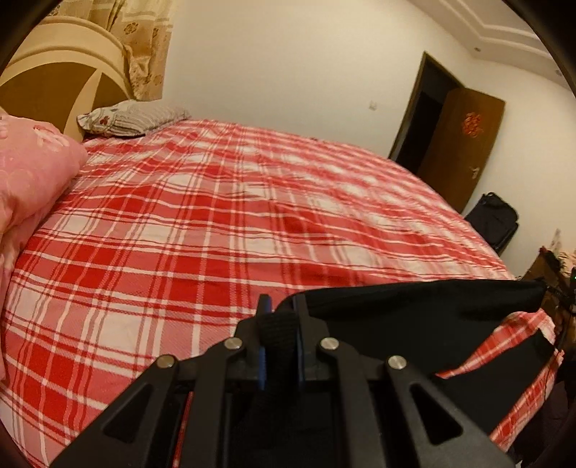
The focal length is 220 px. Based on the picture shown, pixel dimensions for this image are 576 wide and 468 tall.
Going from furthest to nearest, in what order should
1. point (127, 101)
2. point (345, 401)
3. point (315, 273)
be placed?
point (127, 101)
point (315, 273)
point (345, 401)

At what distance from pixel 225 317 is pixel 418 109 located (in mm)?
4525

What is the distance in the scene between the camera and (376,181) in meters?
0.815

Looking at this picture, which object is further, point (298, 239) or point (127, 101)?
point (127, 101)

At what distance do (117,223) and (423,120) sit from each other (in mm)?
4449

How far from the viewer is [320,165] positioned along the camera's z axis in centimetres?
75.4

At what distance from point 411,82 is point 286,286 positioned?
2.803 meters

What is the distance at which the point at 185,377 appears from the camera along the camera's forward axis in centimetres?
6.2

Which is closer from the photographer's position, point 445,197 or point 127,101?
point 127,101

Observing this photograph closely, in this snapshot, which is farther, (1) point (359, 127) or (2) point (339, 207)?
(1) point (359, 127)

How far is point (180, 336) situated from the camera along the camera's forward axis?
7.29 inches

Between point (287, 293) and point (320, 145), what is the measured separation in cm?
106.8

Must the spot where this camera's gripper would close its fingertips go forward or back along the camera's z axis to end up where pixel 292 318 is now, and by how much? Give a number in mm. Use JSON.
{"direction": "back", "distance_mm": 38}

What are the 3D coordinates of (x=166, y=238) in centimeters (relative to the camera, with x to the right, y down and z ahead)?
(-16.3, -0.9, 28.3)

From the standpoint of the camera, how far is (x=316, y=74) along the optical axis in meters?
1.626

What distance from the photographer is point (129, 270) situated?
0.222 meters

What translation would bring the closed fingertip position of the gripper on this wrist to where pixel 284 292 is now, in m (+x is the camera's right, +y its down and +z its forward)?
(0.004, 0.023, 0.137)

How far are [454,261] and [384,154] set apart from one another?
225.6 centimetres

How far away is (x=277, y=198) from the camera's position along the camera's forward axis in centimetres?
44.7

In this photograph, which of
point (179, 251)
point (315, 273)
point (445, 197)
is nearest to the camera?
point (179, 251)

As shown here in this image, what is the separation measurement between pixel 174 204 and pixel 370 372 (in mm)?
379

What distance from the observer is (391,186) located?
2.740 feet

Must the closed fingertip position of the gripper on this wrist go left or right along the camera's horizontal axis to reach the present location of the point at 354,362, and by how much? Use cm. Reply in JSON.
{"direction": "right", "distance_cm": 2.6}

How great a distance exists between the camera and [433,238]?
20.88 inches

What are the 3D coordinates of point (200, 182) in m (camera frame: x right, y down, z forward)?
(-0.169, -0.132, 0.426)

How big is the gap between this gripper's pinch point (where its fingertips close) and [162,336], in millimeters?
136

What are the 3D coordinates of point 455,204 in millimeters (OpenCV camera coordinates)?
(2164, -506, 2061)
